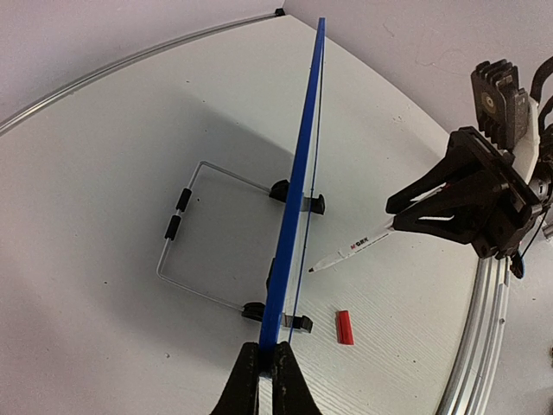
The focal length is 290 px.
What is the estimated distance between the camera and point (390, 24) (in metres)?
0.617

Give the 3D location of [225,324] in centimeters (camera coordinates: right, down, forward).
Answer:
(-4.4, 12.5, 28.1)

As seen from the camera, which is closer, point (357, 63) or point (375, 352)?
point (375, 352)

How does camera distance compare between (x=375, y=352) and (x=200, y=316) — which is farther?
(x=375, y=352)

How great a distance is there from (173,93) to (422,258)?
467 millimetres

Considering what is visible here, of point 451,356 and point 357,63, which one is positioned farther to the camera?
point 357,63

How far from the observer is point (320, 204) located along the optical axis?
1.246 ft

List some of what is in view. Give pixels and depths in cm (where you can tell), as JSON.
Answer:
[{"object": "thin blue-framed whiteboard", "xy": [298, 177], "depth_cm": 12.2}, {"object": "white marker pen", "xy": [350, 249]}]

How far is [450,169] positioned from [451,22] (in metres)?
0.600

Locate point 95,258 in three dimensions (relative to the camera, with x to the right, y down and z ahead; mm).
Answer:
(-183, 60, 269)

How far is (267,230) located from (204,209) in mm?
79

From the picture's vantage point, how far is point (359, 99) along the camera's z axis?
580 millimetres

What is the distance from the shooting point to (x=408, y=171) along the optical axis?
20.02 inches

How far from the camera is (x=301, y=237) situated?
36.3 centimetres

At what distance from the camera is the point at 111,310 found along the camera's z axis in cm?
24.9

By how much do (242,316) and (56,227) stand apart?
22.9 centimetres

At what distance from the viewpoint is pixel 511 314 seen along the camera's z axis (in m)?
0.413

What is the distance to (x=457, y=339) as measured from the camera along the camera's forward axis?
35.6 centimetres
